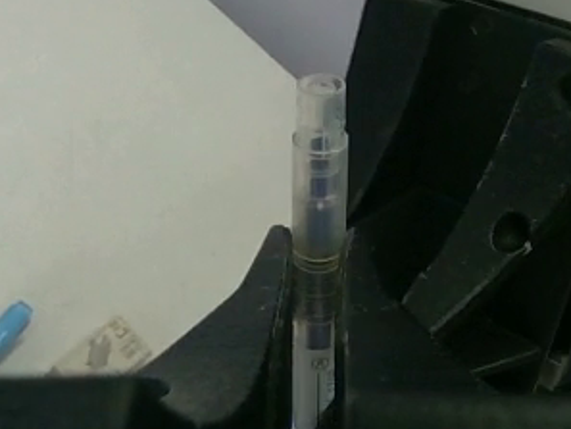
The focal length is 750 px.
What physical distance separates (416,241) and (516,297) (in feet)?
0.097

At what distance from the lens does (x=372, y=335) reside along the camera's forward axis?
0.305 ft

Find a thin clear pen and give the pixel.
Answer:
(316, 181)

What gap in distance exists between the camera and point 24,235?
47.3 centimetres

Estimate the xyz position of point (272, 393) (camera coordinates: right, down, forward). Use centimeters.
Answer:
(-0.1, 2.2, 9.3)

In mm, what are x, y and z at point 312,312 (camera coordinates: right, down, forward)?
(5, 17, 134)

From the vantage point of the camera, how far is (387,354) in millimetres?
87

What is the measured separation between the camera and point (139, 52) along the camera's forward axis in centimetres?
64.8

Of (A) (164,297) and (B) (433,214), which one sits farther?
(A) (164,297)

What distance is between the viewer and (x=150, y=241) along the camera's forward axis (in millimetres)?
526

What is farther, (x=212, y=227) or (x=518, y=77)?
(x=212, y=227)

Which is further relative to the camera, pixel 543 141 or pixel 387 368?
pixel 543 141

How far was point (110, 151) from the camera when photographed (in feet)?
1.829

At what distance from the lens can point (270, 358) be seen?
0.305ft

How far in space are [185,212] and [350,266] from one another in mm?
446

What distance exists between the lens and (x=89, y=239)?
1.638 ft

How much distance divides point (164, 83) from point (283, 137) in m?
0.119

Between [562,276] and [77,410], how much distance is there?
0.154 meters
